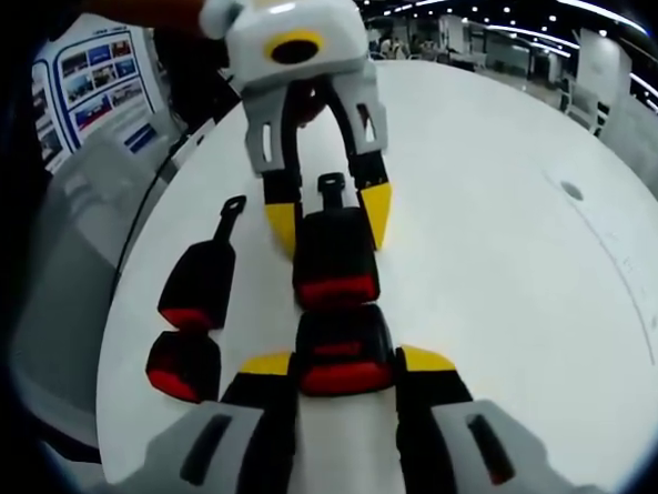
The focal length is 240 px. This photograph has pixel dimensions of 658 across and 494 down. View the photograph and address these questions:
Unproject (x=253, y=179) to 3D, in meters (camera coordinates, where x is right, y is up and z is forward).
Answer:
(-0.096, 0.085, 0.278)

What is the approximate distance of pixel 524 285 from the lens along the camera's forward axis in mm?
128

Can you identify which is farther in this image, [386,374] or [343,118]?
[343,118]

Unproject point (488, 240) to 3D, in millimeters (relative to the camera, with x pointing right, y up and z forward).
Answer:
(130, 6, 160)

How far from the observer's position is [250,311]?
0.157 meters

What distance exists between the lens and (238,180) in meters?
0.285

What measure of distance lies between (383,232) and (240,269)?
0.118 meters

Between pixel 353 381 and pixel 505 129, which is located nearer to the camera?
pixel 353 381

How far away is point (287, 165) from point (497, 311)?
0.172m

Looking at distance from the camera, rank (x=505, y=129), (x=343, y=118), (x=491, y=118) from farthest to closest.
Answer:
(x=491, y=118) > (x=505, y=129) > (x=343, y=118)

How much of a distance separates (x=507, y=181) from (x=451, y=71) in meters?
1.029

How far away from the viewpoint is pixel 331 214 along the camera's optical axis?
0.170 metres

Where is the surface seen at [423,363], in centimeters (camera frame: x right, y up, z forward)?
(4.0, -5.0, 8.6)

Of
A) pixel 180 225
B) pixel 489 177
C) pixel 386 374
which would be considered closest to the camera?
pixel 386 374

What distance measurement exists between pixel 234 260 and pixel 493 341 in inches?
7.92

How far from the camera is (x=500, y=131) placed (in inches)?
11.55

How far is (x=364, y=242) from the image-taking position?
0.144m

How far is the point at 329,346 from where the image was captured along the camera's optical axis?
108mm

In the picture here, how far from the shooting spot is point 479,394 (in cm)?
9.3

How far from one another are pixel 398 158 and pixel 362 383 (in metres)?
0.242

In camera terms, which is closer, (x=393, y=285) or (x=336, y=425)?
(x=336, y=425)

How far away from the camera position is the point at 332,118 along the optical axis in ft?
1.265

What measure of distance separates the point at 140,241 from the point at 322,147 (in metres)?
0.289
